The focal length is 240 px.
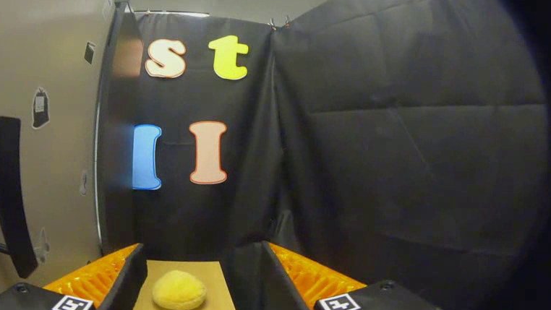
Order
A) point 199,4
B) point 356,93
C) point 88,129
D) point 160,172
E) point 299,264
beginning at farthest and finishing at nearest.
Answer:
point 199,4
point 160,172
point 356,93
point 88,129
point 299,264

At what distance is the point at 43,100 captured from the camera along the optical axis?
0.157 m

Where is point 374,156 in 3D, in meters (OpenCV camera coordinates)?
(0.304, 0.006, 0.659)

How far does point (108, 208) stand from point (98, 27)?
0.427 meters

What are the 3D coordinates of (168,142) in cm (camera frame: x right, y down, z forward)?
(-44.9, -6.0, 90.4)

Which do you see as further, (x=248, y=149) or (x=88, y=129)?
(x=248, y=149)

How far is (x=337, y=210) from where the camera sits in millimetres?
749

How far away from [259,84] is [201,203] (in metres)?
0.711

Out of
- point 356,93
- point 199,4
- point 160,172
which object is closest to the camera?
point 356,93

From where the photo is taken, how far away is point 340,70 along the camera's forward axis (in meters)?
0.791

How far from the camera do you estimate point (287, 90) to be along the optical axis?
1.037 m

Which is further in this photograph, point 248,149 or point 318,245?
point 248,149

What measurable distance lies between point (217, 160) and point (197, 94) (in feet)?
1.180

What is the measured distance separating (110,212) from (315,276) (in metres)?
0.464

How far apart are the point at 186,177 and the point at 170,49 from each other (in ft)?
2.333

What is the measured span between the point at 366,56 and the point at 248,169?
0.734 meters

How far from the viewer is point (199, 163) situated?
3.150 ft

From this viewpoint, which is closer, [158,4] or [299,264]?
[299,264]

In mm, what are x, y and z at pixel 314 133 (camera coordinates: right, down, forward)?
(153, -90, 869)

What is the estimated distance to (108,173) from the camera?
1.256 feet

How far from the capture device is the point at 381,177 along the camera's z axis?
2.068 feet

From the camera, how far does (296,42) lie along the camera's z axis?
0.999 meters

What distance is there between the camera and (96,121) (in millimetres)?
333
